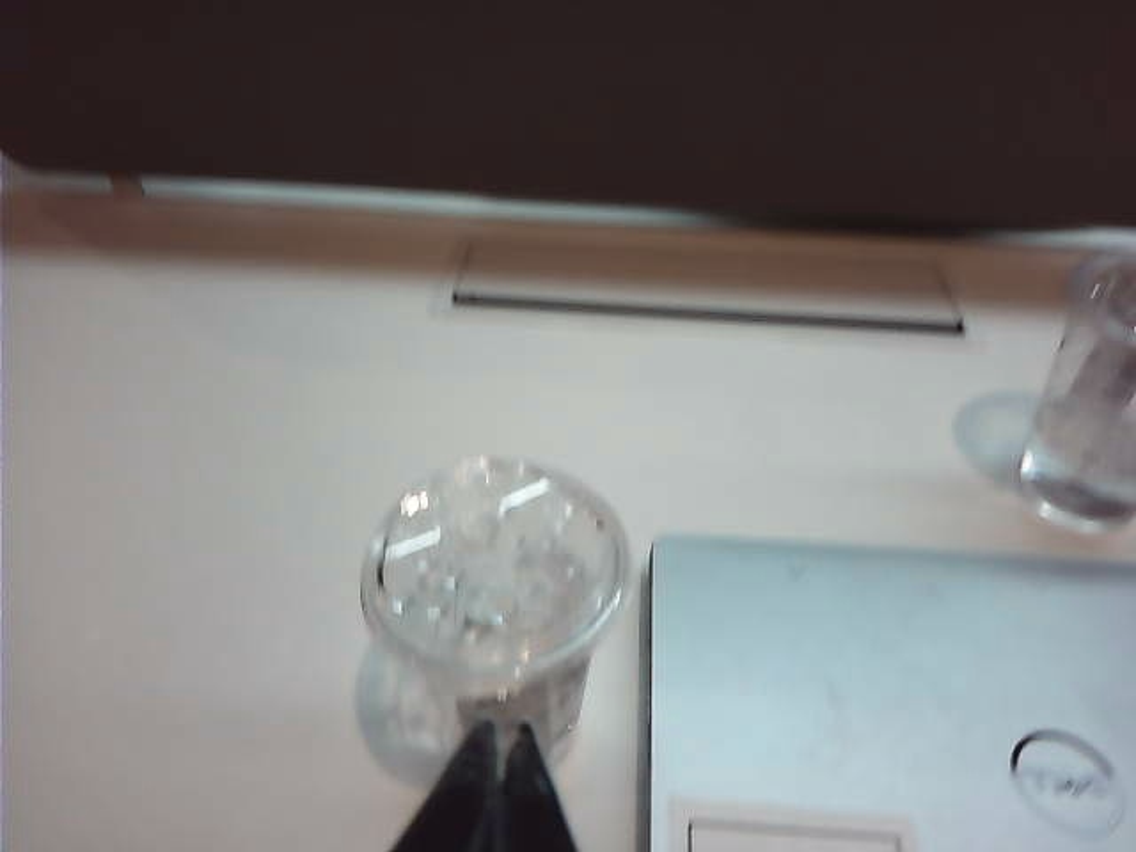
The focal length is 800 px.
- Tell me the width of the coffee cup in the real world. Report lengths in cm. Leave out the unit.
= 8.6
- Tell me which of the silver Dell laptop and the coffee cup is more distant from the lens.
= silver Dell laptop
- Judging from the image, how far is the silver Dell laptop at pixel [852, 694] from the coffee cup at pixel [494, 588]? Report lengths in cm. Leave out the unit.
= 17.2
